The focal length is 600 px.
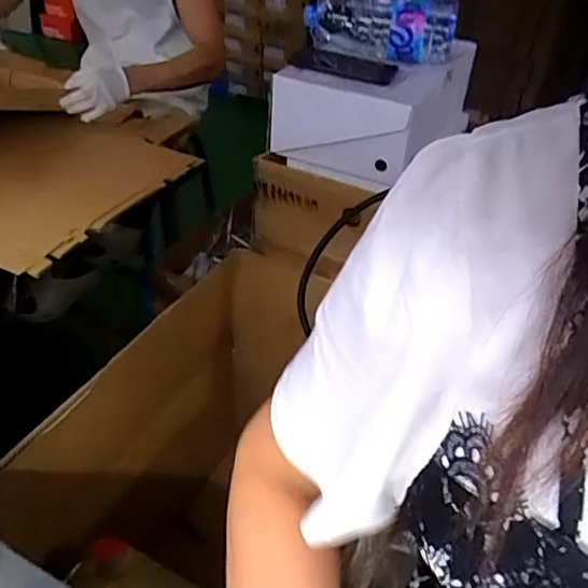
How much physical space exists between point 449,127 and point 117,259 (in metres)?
1.00

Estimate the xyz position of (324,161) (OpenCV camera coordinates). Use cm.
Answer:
(4.7, -20.3, 91.3)

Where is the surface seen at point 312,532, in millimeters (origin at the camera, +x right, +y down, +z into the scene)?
(9, 116, 291)

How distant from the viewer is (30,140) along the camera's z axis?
990 mm

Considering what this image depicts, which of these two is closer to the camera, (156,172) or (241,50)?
(156,172)

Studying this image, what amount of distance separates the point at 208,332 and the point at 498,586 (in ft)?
3.02

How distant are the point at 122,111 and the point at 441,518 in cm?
108.2

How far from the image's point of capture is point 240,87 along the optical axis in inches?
109.83

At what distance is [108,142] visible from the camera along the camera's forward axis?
106.1 cm

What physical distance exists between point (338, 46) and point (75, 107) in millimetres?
487

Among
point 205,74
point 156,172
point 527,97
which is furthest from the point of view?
point 527,97

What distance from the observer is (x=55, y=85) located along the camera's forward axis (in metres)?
1.12

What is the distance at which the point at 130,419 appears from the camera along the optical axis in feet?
3.27

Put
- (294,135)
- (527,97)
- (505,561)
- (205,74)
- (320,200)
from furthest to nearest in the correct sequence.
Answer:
(527,97) → (205,74) → (320,200) → (294,135) → (505,561)

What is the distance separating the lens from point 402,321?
236 millimetres

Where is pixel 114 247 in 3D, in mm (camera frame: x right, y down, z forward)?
(-487, -127, 1625)

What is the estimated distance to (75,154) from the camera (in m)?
1.04

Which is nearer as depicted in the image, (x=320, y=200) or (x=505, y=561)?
(x=505, y=561)

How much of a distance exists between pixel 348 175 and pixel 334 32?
0.26 metres

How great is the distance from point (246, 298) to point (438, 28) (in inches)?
21.97

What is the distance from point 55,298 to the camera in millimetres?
1696

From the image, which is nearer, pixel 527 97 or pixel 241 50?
pixel 527 97

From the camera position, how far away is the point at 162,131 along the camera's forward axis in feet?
3.79
